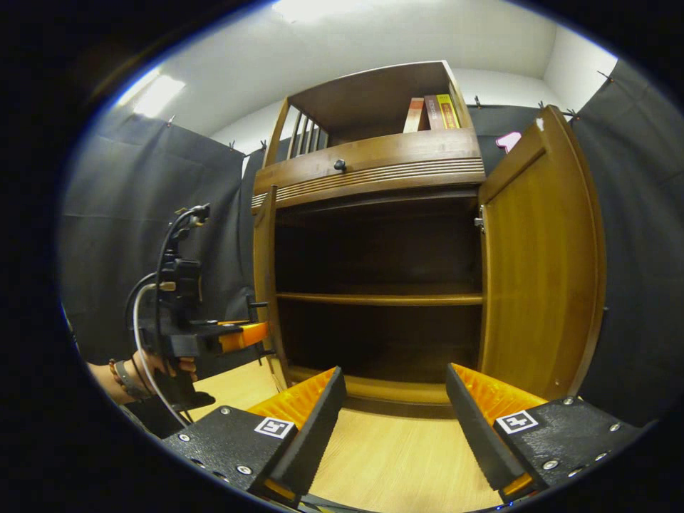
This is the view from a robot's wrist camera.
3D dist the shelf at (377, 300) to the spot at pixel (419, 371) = 35.2 centimetres
